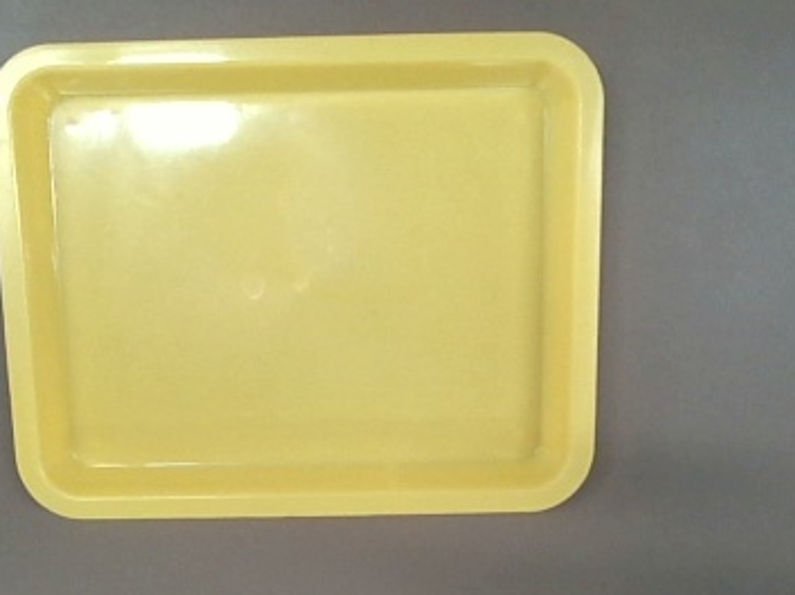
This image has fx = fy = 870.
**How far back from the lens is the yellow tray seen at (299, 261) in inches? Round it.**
20 inches.

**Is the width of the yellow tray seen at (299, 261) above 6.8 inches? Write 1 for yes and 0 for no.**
1

